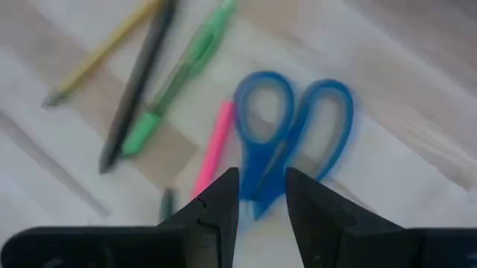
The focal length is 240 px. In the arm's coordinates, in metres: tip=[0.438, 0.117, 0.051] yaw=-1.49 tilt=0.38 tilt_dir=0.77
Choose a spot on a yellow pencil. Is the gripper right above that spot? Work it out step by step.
Yellow pencil: pixel (90, 63)
Spot straight below the gripper: (275, 157)
Error right in the image ~ -0.150 m
Error up in the image ~ 0.070 m
Image right, in the arm's axes = (cos(yaw), sin(yaw)) = (cos(-1.49), sin(-1.49)) = (0.081, -0.997)
Image up, in the arm's axes = (-sin(yaw), cos(yaw)) = (0.997, 0.081)
Move = error right * image right + error up * image up = -0.150 * (0.081, -0.997) + 0.070 * (0.997, 0.081) = (0.058, 0.155) m
Target = tip + move = (0.438, 0.117) + (0.058, 0.155) = (0.496, 0.272) m
Distance to move = sqrt(0.058**2 + 0.155**2) = 0.165 m
Lined up (within 0.02 m)? 0.165 >= 0.02, so no
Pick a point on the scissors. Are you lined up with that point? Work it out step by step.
Scissors: pixel (262, 184)
Spot straight below the gripper: (275, 157)
Error right in the image ~ -0.009 m
Error up in the image ~ -0.018 m
Image right, in the arm's axes = (cos(yaw), sin(yaw)) = (cos(-1.49), sin(-1.49)) = (0.081, -0.997)
Image up, in the arm's axes = (-sin(yaw), cos(yaw)) = (0.997, 0.081)
Move = error right * image right + error up * image up = -0.009 * (0.081, -0.997) + (-0.018) * (0.997, 0.081) = (-0.019, 0.008) m
Target = tip + move = (0.438, 0.117) + (-0.019, 0.008) = (0.419, 0.125) m
Distance to move = sqrt((-0.019)**2 + 0.008**2) = 0.021 m
Lined up (within 0.02 m)? 0.021 >= 0.02, so no
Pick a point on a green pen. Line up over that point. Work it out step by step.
Green pen: pixel (203, 47)
Spot straight below the gripper: (275, 157)
Error right in the image ~ -0.051 m
Error up in the image ~ 0.075 m
Image right, in the arm's axes = (cos(yaw), sin(yaw)) = (cos(-1.49), sin(-1.49)) = (0.081, -0.997)
Image up, in the arm's axes = (-sin(yaw), cos(yaw)) = (0.997, 0.081)
Move = error right * image right + error up * image up = -0.051 * (0.081, -0.997) + 0.075 * (0.997, 0.081) = (0.071, 0.057) m
Target = tip + move = (0.438, 0.117) + (0.071, 0.057) = (0.509, 0.174) m
Distance to move = sqrt(0.071**2 + 0.057**2) = 0.091 m
Lined up to begin with (within 0.02 m)? 0.091 >= 0.02, so no
